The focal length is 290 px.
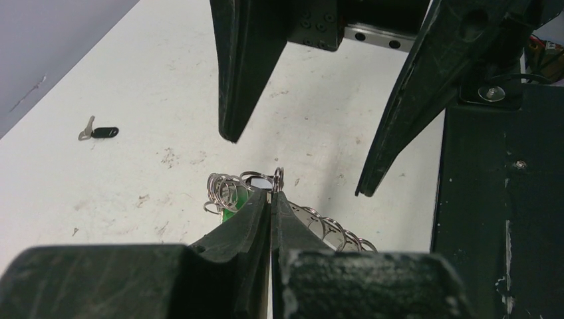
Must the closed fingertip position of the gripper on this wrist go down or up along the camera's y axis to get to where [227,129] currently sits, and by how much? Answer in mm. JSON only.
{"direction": "up", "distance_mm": 35}

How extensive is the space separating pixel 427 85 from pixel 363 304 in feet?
0.337

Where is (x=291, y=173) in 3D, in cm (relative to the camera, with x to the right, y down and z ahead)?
(1.4, 1.4, 36.6)

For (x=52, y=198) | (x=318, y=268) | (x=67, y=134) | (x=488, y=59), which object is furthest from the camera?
(x=67, y=134)

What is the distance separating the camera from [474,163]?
33.0 cm

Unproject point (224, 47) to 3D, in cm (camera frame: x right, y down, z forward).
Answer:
(-2.7, -5.6, 13.8)

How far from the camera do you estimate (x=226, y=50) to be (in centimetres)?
13.8

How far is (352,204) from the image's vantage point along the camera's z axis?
1.085 ft

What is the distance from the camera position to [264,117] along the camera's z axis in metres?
0.426

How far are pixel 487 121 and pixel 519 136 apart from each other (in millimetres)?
37

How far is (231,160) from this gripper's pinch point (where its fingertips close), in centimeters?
25.3

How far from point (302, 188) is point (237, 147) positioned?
114 millimetres

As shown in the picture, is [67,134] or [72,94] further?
[72,94]

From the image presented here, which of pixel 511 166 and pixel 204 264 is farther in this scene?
pixel 511 166

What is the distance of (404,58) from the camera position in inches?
17.40

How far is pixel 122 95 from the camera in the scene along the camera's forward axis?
0.512 meters

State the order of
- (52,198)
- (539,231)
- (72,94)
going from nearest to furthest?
(539,231), (52,198), (72,94)

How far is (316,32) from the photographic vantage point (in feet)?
0.552

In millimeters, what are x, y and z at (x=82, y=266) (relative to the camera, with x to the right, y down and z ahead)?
(-23, 12, 33)

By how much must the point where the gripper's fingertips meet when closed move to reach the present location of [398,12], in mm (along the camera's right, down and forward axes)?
(69, -98, 5)

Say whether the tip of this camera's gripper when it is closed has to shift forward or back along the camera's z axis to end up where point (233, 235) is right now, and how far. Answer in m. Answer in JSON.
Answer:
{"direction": "back", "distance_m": 0.063}

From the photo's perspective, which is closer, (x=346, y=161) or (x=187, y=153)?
(x=346, y=161)

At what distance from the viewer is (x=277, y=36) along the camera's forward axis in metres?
0.166

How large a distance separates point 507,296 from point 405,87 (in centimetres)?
26.1

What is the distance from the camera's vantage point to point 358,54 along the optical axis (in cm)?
46.4

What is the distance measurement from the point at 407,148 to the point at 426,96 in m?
0.267

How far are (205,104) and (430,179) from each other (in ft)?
1.124
